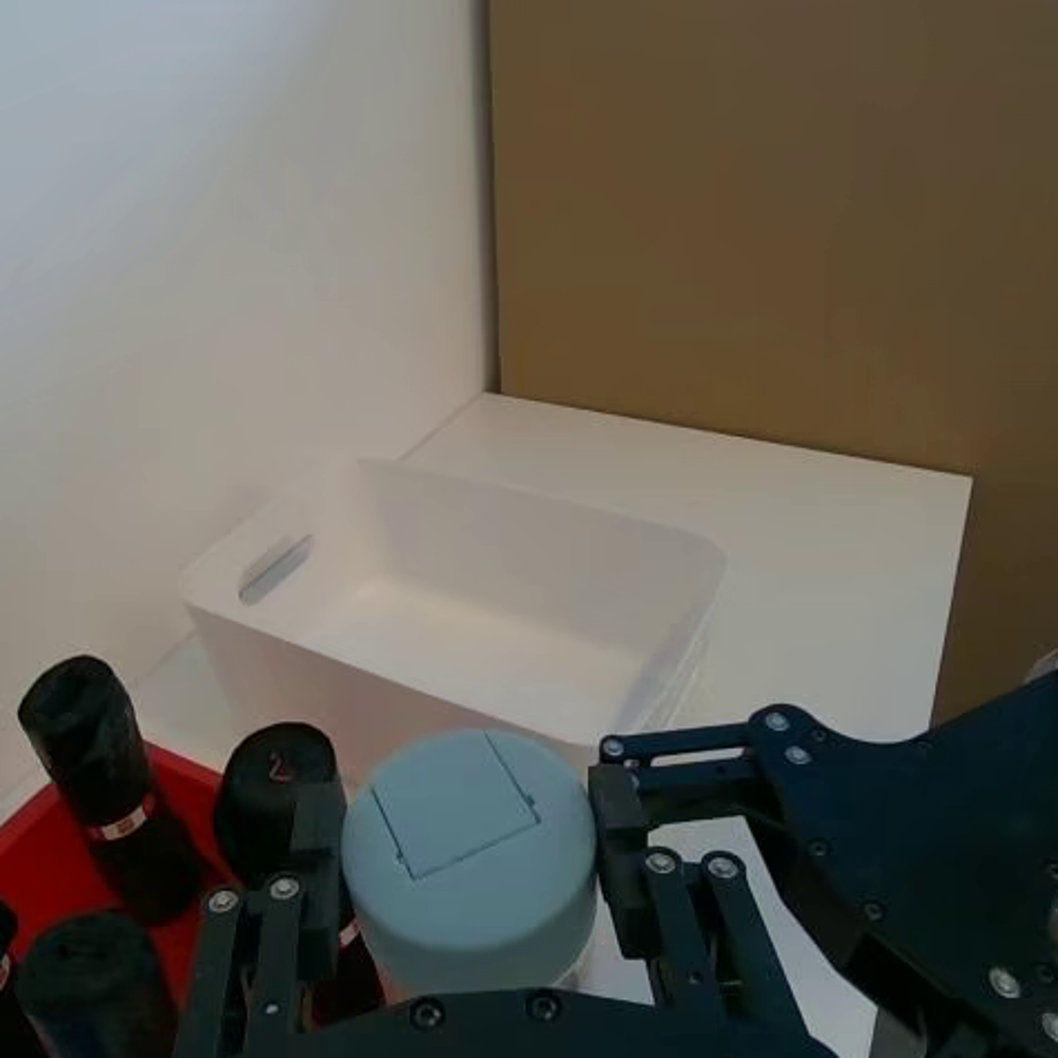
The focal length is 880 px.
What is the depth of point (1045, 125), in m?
0.642
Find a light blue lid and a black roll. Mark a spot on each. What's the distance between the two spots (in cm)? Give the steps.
Light blue lid: pixel (468, 834), depth ≈ 16.9 cm
Black roll: pixel (94, 992), depth ≈ 27.0 cm
Offset in the image plane ≈ 14.1 cm
Depth offset = 27.0 - 16.9 = 10.1 cm
Straight-line distance = √(offset in the image plane² + depth offset²) = √(14.1² + 10.1²) = 17.3 cm
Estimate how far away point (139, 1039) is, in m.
0.285
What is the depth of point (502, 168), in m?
0.875
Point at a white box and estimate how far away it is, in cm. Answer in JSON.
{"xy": [395, 602], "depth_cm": 68.1}
